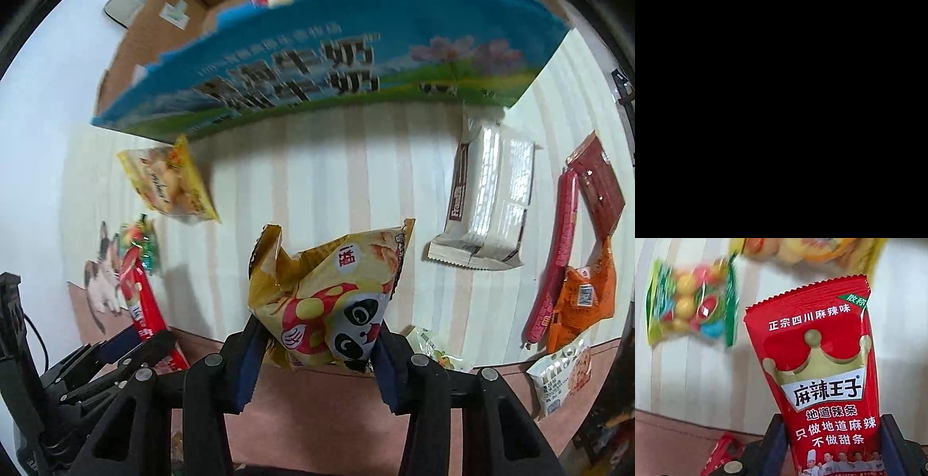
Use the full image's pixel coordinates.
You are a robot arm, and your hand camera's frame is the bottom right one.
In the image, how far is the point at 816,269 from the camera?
0.19 m

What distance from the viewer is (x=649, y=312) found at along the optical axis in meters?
0.20

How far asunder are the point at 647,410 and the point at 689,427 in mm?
50

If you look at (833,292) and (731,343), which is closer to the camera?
(833,292)

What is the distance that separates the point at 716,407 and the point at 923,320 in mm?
188

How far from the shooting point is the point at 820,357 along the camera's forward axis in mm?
100

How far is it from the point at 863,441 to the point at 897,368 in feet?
0.34

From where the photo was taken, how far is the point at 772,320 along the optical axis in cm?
10.3

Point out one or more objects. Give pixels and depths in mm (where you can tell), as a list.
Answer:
- candy-ball bag (693,303): 191 mm
- red spicy-strip packet (826,388): 100 mm
- small red packet (721,452)

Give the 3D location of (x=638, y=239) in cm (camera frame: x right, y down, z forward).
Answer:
(-15.1, -11.5, 20.2)

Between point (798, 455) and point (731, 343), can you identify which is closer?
point (798, 455)

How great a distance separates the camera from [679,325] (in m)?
0.20

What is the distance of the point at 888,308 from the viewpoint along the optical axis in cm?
17.9

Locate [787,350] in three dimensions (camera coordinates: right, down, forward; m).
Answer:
(0.003, -0.003, 0.103)

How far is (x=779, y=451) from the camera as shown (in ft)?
0.32

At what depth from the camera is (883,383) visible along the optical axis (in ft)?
0.60
